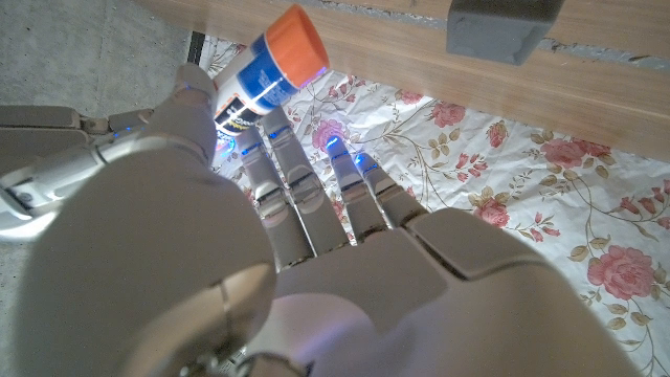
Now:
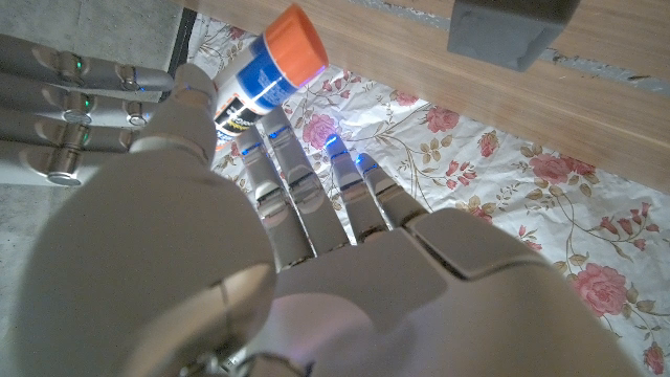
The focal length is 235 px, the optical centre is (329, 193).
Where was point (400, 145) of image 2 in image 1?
[408, 142]
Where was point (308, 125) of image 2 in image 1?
[316, 131]
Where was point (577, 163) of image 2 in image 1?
[591, 146]
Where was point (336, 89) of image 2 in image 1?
[342, 94]
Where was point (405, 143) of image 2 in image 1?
[413, 141]
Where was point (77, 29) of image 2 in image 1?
[100, 63]
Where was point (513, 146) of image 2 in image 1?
[523, 134]
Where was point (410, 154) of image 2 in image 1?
[419, 150]
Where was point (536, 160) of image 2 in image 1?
[547, 146]
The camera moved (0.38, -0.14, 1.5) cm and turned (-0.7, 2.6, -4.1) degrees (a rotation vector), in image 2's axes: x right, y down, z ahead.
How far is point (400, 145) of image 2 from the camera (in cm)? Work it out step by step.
Same point in image 1: (408, 142)
Lens distortion: small
Without the rotation = (408, 142) rotated by (0.7, -2.6, 4.1) degrees = (400, 145)
Parallax in x = 400 - 400 = 0 px, too small to triangulate
Depth by eye ≈ 50.6 cm
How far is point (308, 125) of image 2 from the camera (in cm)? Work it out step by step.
Same point in image 1: (316, 131)
Lens distortion: small
Without the rotation = (316, 131) rotated by (0.7, -2.6, 4.1) degrees = (310, 127)
Parallax in x = 310 - 308 = 2 px, too small to triangulate
Depth by eye ≈ 57.7 cm
